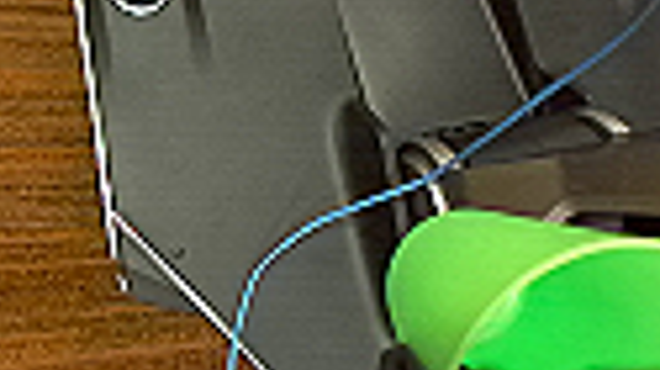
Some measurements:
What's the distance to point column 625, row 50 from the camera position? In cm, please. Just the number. 51
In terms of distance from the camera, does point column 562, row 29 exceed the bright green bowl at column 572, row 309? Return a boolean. True
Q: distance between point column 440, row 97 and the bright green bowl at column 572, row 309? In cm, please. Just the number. 34
